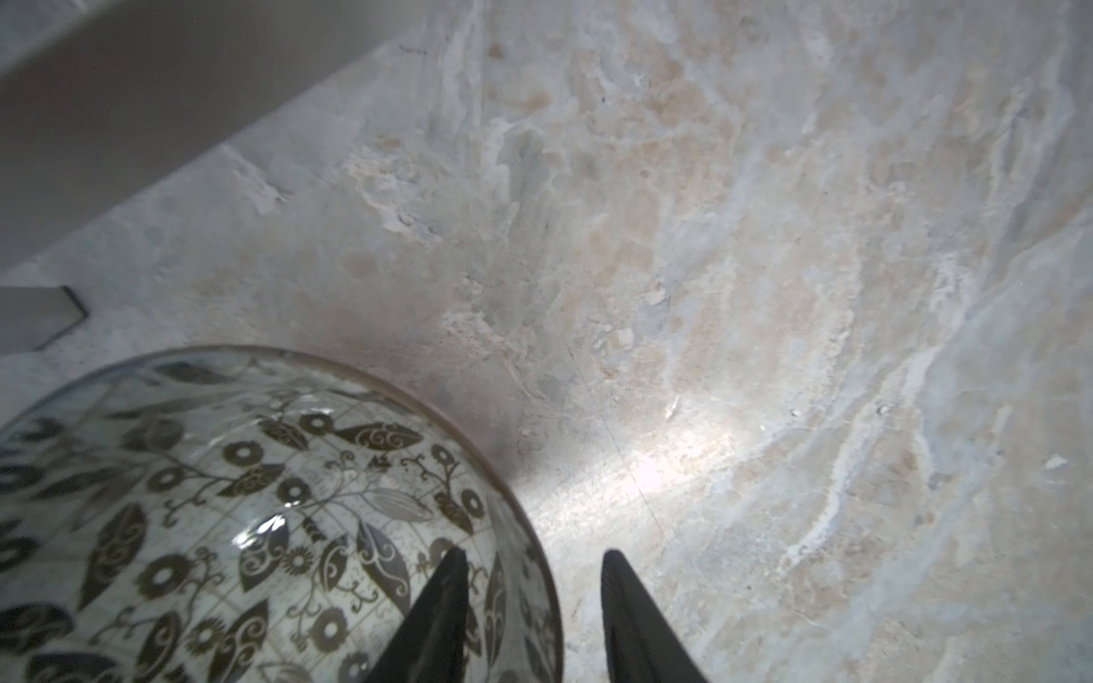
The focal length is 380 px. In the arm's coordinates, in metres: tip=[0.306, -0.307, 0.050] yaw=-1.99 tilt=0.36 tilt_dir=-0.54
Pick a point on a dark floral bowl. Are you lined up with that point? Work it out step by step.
Dark floral bowl: pixel (237, 502)
Where the gripper would land: (529, 494)
Offset right in the picture ≈ -0.083 m
Offset up in the picture ≈ 0.010 m, after correcting for the viewing angle (in raw pixels, the point is below the landing spot)
Picture right, in the arm's axes = (cos(yaw), sin(yaw)) = (cos(-1.99), sin(-1.99)) = (-0.407, -0.913)
Picture up, in the arm's axes = (-sin(yaw), cos(yaw)) = (0.913, -0.407)
Move = offset right · picture right + offset up · picture up = -0.083 · (-0.407, -0.913) + 0.010 · (0.913, -0.407) = (0.043, 0.072) m
Goal = tip + move = (0.306, -0.307) + (0.043, 0.072) = (0.349, -0.235) m
Distance to move = √(0.043² + 0.072²) = 0.084 m
Lined up (within 0.02 m)? 0.084 ≥ 0.02, so no
